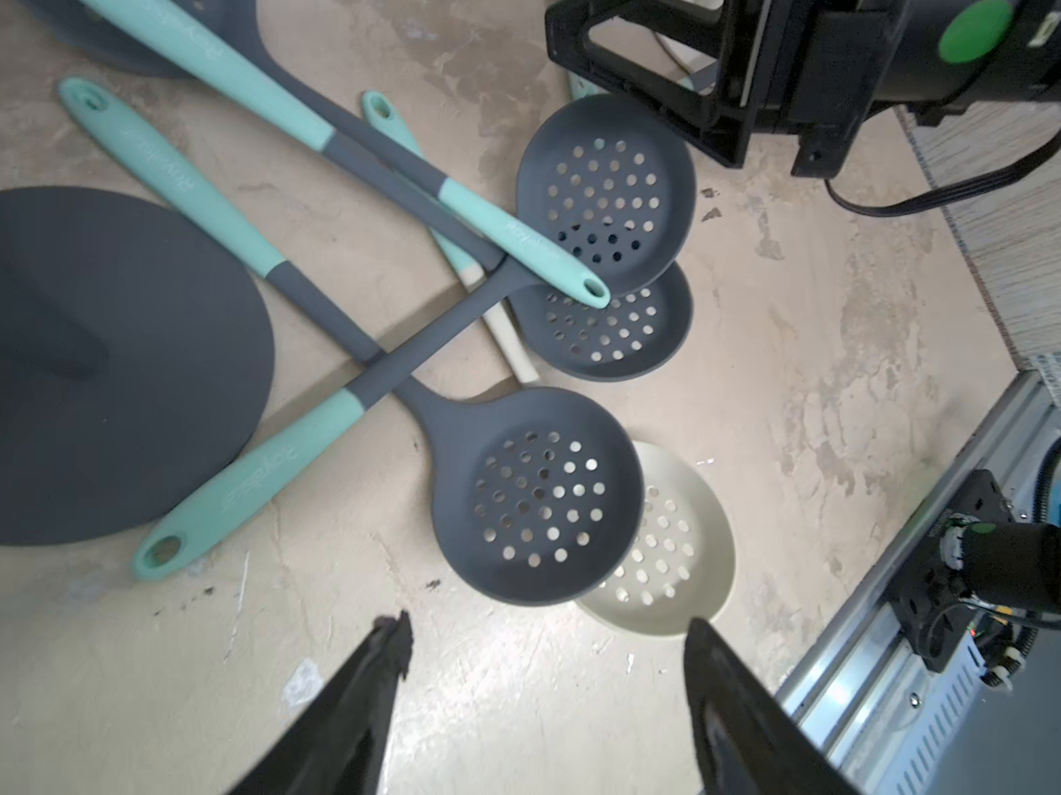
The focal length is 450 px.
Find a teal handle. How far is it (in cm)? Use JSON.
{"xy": [231, 497], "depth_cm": 18.3}
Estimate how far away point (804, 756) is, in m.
0.062
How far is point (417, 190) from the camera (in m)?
0.232
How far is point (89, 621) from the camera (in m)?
0.169
